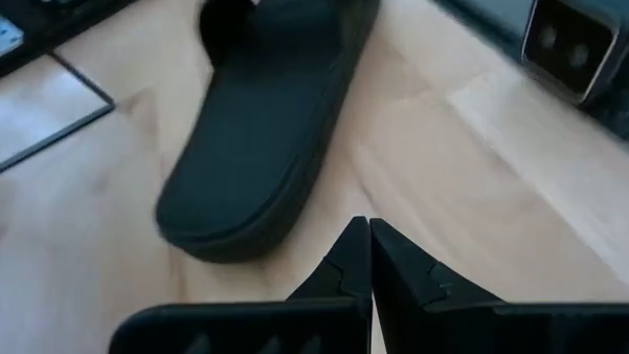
Input: Does the TCP fall short of the black slide at (285, 44) after 7 centimeters along its heading? True or false?
Output: true
Input: up or down in the picture so the gripper points at the black slide at (285, 44)
Output: Move the hand up.
Input: From the wrist camera, does the black slide at (285, 44) show up left or right of the gripper?
Output: For the black slide at (285, 44), it's left.
